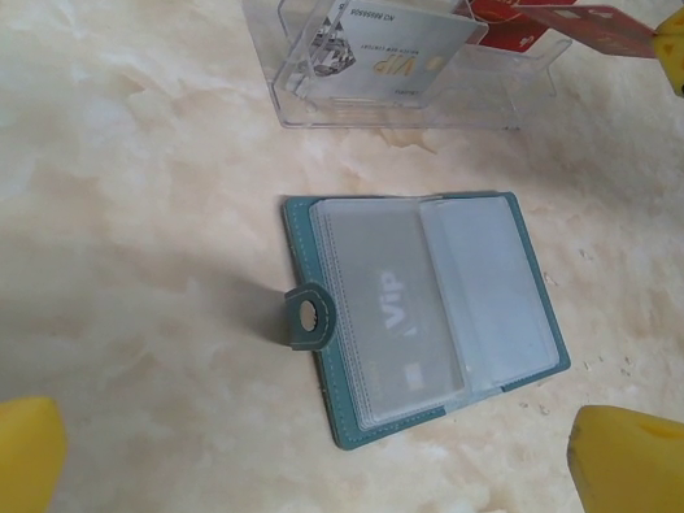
The grey card located at (390,308) is at a depth of 8.8 inches.
The depth of the card holder located at (426,301) is 9.3 inches.
The spot at (448,325) sits 9.4 inches from the camera.
